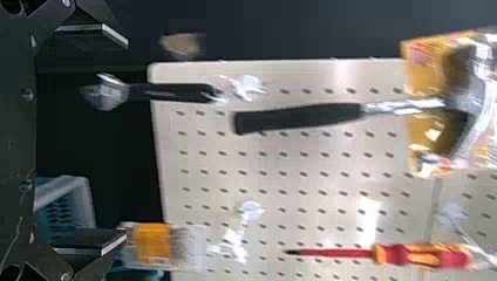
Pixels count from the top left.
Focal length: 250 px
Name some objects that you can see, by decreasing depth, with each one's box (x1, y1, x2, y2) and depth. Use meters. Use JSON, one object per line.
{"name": "clear plastic hook", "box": [209, 201, 265, 263], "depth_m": 0.403}
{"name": "white pegboard", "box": [149, 60, 433, 281], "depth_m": 0.364}
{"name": "clear plastic hook", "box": [207, 75, 266, 104], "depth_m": 0.341}
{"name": "yellow packaged tool", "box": [401, 28, 497, 178], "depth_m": 0.246}

